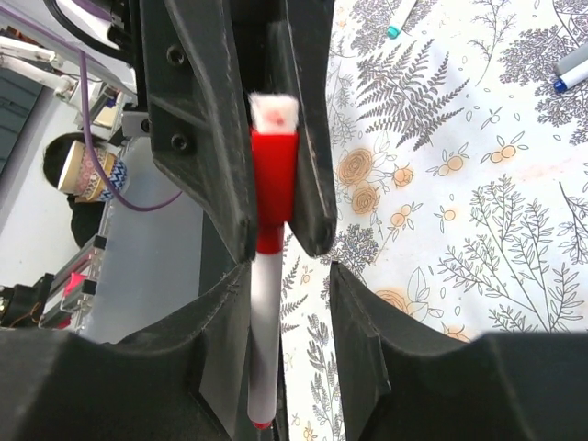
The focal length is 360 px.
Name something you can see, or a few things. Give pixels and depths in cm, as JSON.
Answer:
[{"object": "white pen barrel", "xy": [265, 340], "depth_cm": 11.1}]

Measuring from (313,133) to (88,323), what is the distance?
76.9cm

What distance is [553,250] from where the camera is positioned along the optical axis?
0.690 feet

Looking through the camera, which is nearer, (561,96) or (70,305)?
(561,96)

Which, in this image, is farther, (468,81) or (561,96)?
(468,81)

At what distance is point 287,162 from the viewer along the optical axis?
0.09 metres

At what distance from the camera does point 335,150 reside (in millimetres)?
376

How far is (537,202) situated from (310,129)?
0.656ft

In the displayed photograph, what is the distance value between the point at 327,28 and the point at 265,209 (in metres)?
0.06

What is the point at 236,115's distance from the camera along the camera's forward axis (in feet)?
0.29

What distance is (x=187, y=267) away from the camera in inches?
19.91

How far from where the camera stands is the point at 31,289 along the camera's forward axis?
3.067 ft

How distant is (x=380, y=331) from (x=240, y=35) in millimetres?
112

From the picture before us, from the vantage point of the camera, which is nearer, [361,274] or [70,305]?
[361,274]

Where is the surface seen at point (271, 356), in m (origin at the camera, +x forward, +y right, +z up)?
(0.113, -0.007, -0.041)

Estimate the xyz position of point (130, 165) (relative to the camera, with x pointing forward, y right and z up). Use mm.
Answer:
(897, -411, 147)

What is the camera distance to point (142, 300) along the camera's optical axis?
57.0cm

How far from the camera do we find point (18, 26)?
2.099ft
